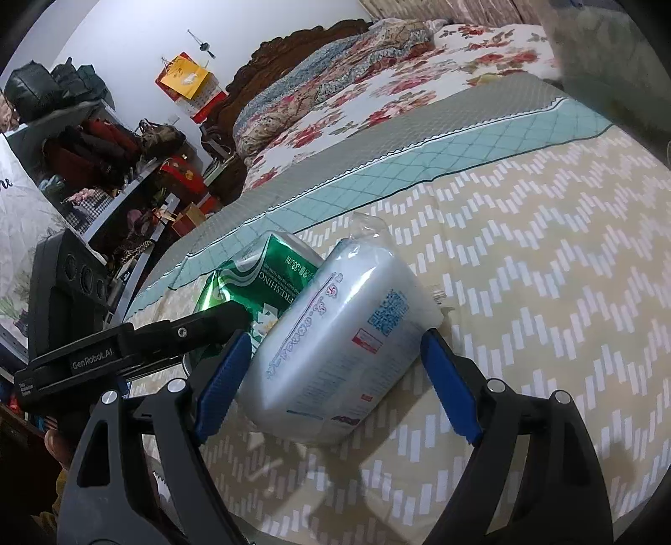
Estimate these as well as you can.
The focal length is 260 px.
Please tell me the depth of point column 259, row 219 as seen from the camera. Approx. 0.373 meters.
How far is the white plastic tissue pack at pixel column 335, row 335 located from point column 495, row 221? Approx. 0.134 meters.
How long would a straight line from point column 376, row 419 to point column 250, row 447 be? Approx. 0.099 meters.
Check which of point column 250, row 447 and the white plastic tissue pack at pixel column 335, row 335 is farther from the camera. Point column 250, row 447.
For this image, is the camera closer to point column 235, row 325 or not, when compared with point column 271, row 166? Yes.
Tell me how far into the scene point column 376, row 419 sits, measured from the camera. Approx. 0.119 meters.
